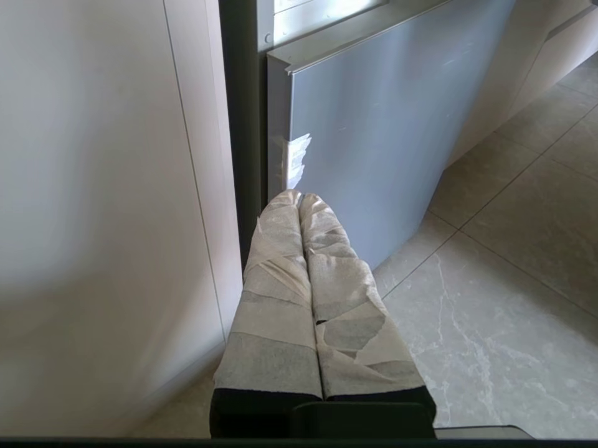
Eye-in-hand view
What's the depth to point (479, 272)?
133 centimetres.
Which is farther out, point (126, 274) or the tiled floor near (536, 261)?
The tiled floor near (536, 261).
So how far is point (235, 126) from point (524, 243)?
118 centimetres.
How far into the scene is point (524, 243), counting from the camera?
142 centimetres.
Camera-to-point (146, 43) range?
41 centimetres.
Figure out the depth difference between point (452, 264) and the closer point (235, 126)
73 centimetres.
